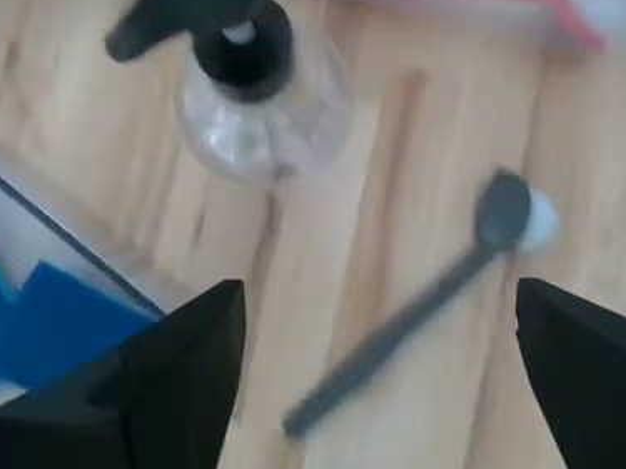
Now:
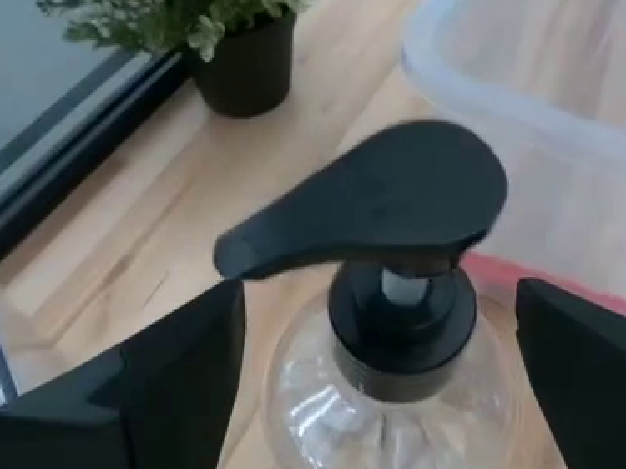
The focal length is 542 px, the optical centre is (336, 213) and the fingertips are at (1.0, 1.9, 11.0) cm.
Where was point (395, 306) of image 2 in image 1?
[238, 44]
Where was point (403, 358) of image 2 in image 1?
[256, 71]
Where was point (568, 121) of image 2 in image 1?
out of view
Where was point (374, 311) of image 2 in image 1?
[226, 52]
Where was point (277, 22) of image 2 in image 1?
out of view
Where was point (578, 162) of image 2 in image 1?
out of view
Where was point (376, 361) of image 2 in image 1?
[240, 80]
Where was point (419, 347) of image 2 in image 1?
[265, 61]
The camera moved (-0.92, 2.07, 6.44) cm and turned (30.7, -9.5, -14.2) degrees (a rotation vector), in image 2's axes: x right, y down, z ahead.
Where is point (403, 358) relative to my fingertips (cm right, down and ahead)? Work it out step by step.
Same point in image 1: (256, 71)
Lens distortion: small
Corrected for the turn = (256, 71) rotated by (-30.7, 9.5, 14.2) degrees = (348, 362)
Shift in x = 348 - 403 = -55 px
Pixels from centre = 348 - 336 = 12 px
Depth = (focal length × move right - pixels from centre × move ahead) / shift = (542 × (-0.92) - 12 × 6.44) / (-55) = (-498.64 - 77.28) / (-55) = -575.92 / (-55) = 10.5 cm
Right of the camera = (x - centre x) × depth / focal length = (403 - 336) × 10.5 / 542 = 1.3 cm
Down from the camera = (y - centre y) × depth / focal length = (358 - 213) × 10.5 / 542 = 2.8 cm
From the fingertips = (right, down, depth) - fingertips = (1.3, 2.8, 10.5) - (1.0, 1.9, 11.0) = (0.3, 0.9, -0.5) cm
Between the fingers? yes
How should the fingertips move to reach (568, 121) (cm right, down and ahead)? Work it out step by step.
Same point in image 1: out of view, so can't triangulate
Depth by eye ≈ 16.1 cm
Right of the camera = (x - centre x) × depth / focal length = (568 - 336) × 16.1 / 542 = 6.9 cm
Down from the camera = (y - centre y) × depth / focal length = (121 - 213) × 16.1 / 542 = -2.7 cm
From the fingertips = (right, down, depth) - fingertips = (6.9, -2.7, 16.1) - (1.0, 1.9, 11.0) = (5.9, -4.6, 5.1) cm
Between the fingers? no
